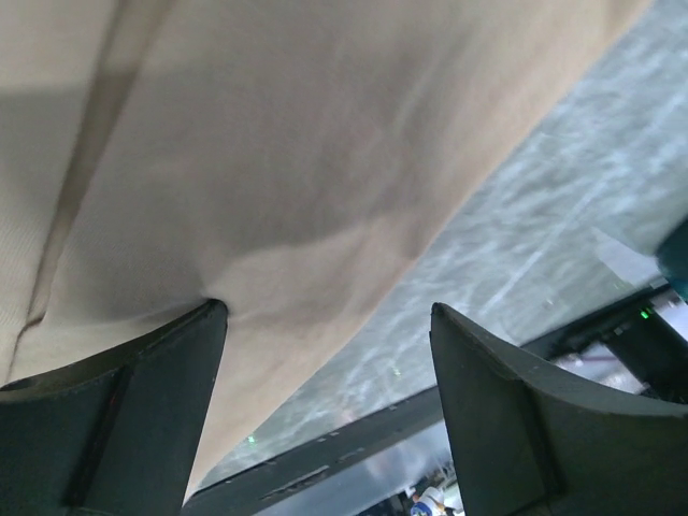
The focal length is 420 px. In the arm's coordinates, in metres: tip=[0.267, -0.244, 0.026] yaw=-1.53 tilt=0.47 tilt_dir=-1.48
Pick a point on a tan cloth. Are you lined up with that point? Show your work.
Tan cloth: pixel (290, 147)
Where the gripper would land: (314, 290)
Offset right in the picture ≈ -0.003 m
Offset up in the picture ≈ 0.060 m
Picture right, in the arm's axes = (cos(yaw), sin(yaw)) = (cos(-1.53), sin(-1.53)) = (0.041, -0.999)
Picture up, in the arm's axes = (-sin(yaw), cos(yaw)) = (0.999, 0.041)
Move = offset right × picture right + offset up × picture up = -0.003 × (0.041, -0.999) + 0.060 × (0.999, 0.041) = (0.060, 0.005) m
Target = tip + move = (0.267, -0.244) + (0.060, 0.005) = (0.327, -0.239) m
Length of the move = √(0.060² + 0.005²) = 0.060 m
Lined up (within 0.02 m)? 0.060 ≥ 0.02, so no
